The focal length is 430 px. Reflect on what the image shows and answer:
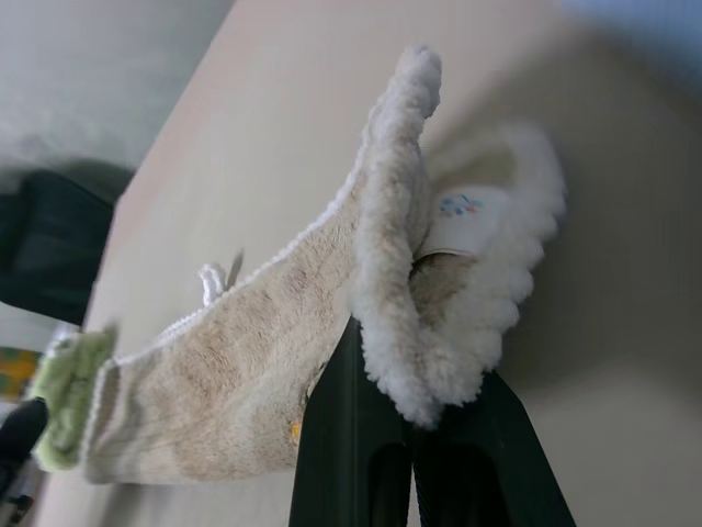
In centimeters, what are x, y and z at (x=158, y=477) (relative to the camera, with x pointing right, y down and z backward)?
(-10.4, 12.0, -23.7)

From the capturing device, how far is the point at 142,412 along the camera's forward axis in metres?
0.271

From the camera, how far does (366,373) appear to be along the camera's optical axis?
0.205ft

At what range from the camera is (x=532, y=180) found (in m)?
0.101

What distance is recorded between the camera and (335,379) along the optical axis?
0.063 metres

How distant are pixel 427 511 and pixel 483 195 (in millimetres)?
71

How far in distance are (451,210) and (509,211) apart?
0.015 metres

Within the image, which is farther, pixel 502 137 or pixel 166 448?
pixel 166 448

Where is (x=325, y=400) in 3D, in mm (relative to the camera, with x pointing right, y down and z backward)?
(-3, 20, -62)

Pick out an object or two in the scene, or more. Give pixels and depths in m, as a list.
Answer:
- small white label (460, 215): 0.100 m

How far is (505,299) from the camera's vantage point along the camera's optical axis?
0.234ft

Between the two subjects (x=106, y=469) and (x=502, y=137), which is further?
(x=106, y=469)

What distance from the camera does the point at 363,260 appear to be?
2.67 inches

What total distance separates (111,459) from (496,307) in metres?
0.316

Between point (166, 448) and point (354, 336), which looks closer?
point (354, 336)

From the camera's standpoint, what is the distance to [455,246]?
8.9cm

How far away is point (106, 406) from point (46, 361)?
230 mm

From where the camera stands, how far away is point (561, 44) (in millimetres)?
145
